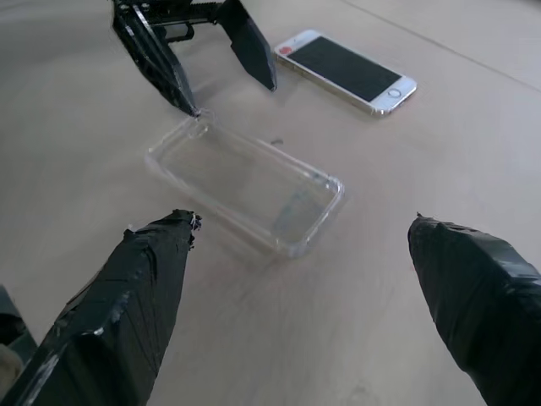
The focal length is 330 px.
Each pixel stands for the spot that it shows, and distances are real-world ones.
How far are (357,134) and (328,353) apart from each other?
15.7 centimetres

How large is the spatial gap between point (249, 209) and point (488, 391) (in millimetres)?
158

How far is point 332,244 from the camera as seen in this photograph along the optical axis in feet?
0.646

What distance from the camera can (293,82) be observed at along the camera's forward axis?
0.942 feet

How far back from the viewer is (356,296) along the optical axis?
178mm

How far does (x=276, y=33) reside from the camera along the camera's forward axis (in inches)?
12.80

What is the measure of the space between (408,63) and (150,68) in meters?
0.222

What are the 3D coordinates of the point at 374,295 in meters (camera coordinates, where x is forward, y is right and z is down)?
(0.178, 0.058, 0.050)

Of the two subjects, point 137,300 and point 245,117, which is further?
point 245,117

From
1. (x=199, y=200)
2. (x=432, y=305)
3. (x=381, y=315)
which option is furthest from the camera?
(x=199, y=200)

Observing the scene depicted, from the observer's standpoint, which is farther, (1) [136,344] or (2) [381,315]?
(2) [381,315]

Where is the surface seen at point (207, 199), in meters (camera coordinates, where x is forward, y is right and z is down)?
(0.216, -0.038, -0.002)

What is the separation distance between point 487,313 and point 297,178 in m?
0.166

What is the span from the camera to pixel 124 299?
0.198 ft

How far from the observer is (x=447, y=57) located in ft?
0.993

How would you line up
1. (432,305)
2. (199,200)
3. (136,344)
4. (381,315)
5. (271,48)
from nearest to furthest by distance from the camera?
(136,344) → (432,305) → (381,315) → (199,200) → (271,48)

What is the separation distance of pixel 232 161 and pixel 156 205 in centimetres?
6.0

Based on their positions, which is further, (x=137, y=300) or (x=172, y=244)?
(x=172, y=244)

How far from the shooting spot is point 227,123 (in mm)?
255

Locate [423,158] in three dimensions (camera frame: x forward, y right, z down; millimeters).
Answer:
(233, 110, -31)

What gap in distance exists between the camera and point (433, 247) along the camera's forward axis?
0.088m

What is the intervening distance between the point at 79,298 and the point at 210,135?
0.652 feet

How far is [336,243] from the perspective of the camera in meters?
0.197
